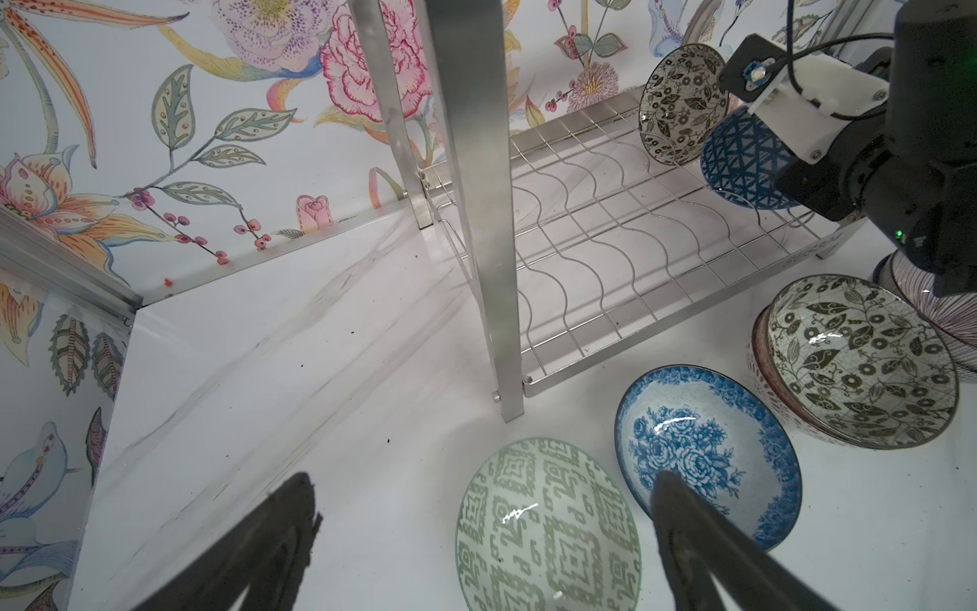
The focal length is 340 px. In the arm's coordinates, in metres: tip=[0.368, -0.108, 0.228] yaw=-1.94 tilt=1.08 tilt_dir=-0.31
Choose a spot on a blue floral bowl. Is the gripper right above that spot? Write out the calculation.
Blue floral bowl: pixel (693, 425)
Going straight down, the gripper lands at: (512, 533)
Offset right in the image ~ 0.157 m
Offset up in the image ~ 0.068 m
Image right, in the arm's axes = (cos(yaw), sin(yaw)) = (cos(-1.94), sin(-1.94)) = (-0.361, -0.933)
Image up, in the arm's axes = (-sin(yaw), cos(yaw)) = (0.933, -0.361)
Move = offset right * image right + offset up * image up = 0.157 * (-0.361, -0.933) + 0.068 * (0.933, -0.361) = (0.007, -0.171) m
Target = tip + move = (0.368, -0.108) + (0.007, -0.171) = (0.375, -0.279) m
Distance to move = sqrt(0.007**2 + (-0.171)**2) = 0.171 m
Lined up (within 0.02 m)? 0.171 >= 0.02, so no
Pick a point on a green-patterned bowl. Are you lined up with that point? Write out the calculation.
Green-patterned bowl: pixel (547, 548)
Going straight down, the gripper lands at: (512, 533)
Offset right in the image ~ 0.026 m
Offset up in the image ~ -0.009 m
Image right, in the arm's axes = (cos(yaw), sin(yaw)) = (cos(-1.94), sin(-1.94)) = (-0.361, -0.933)
Image up, in the arm's axes = (-sin(yaw), cos(yaw)) = (0.933, -0.361)
Move = offset right * image right + offset up * image up = 0.026 * (-0.361, -0.933) + (-0.009) * (0.933, -0.361) = (-0.018, -0.021) m
Target = tip + move = (0.368, -0.108) + (-0.018, -0.021) = (0.350, -0.129) m
Distance to move = sqrt((-0.018)**2 + (-0.021)**2) = 0.028 m
Lined up (within 0.02 m)? 0.028 >= 0.02, so no
